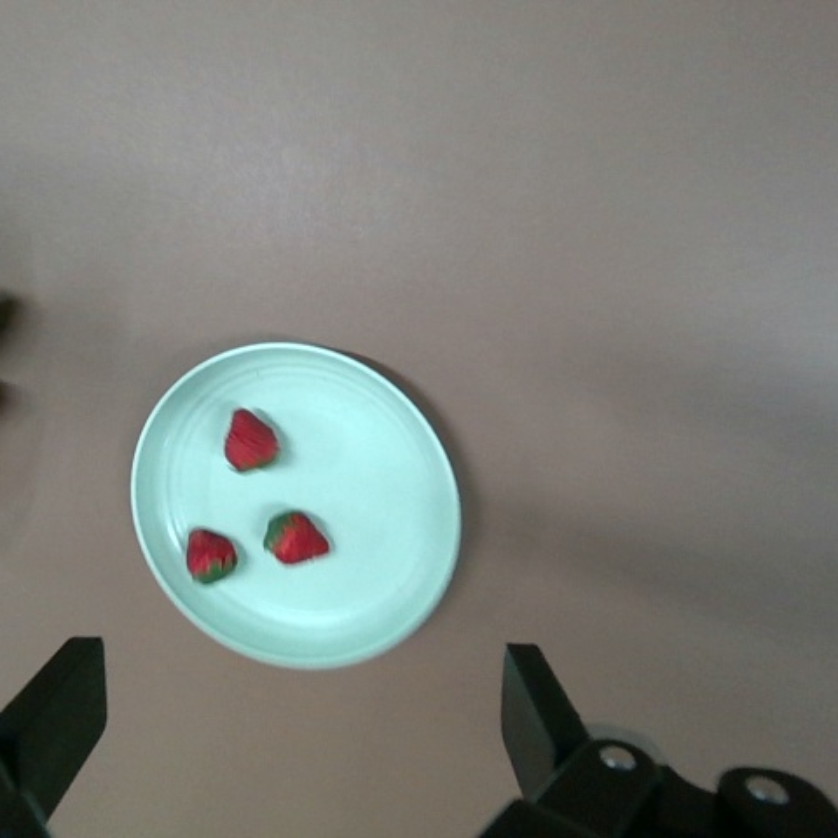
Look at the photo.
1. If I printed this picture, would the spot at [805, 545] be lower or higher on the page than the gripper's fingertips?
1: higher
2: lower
1
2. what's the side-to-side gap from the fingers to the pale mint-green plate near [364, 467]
2 cm right
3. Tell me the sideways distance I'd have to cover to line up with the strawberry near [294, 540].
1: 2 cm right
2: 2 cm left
2
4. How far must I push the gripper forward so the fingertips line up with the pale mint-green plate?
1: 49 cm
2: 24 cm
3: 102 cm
2
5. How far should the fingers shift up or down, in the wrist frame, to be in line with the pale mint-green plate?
2 cm up
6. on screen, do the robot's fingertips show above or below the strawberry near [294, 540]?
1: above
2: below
2
